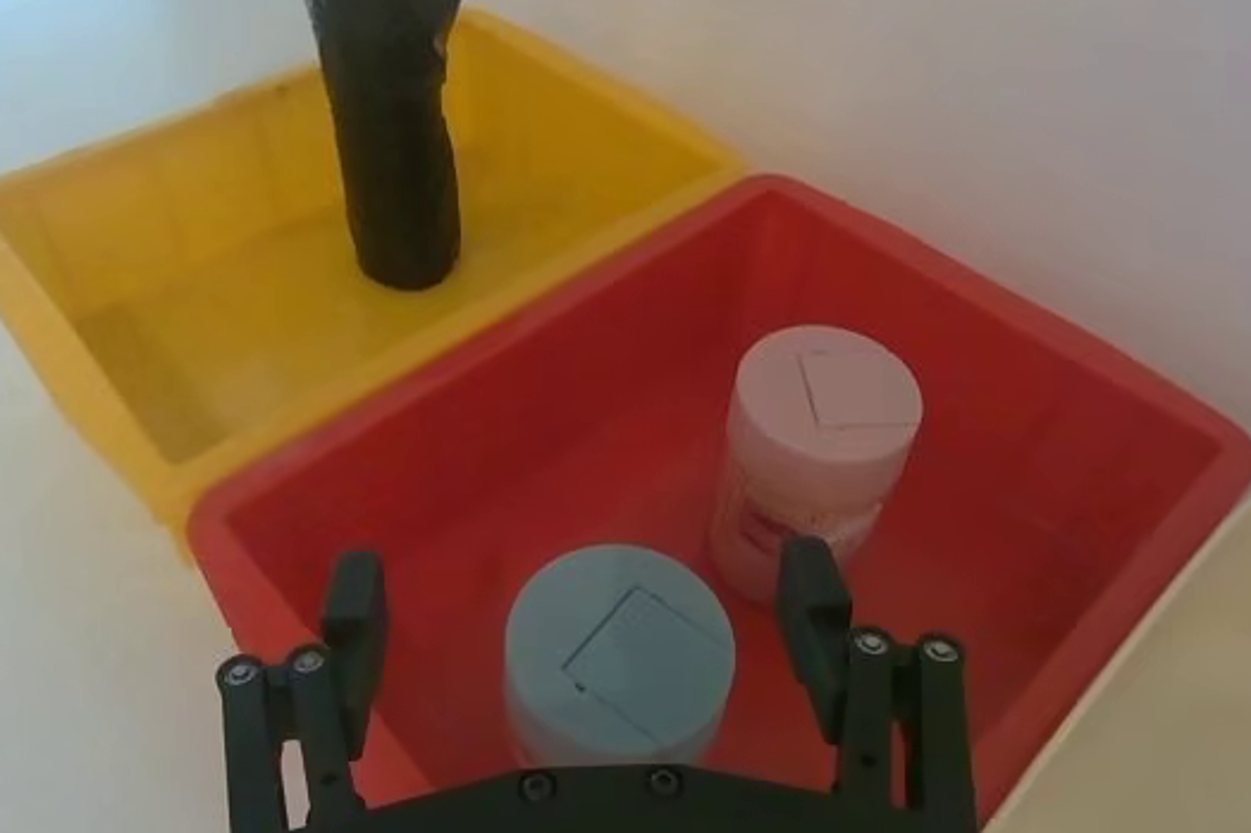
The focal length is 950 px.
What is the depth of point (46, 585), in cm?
30.4
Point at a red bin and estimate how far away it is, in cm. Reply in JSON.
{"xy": [492, 409], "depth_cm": 29.7}
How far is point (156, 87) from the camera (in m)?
0.52
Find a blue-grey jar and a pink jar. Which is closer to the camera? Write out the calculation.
Blue-grey jar: at (621, 655), depth ≈ 20.0 cm
Pink jar: at (812, 445), depth ≈ 24.2 cm
Depths: 20.0 < 24.2
Answer: blue-grey jar
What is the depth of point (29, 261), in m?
0.36
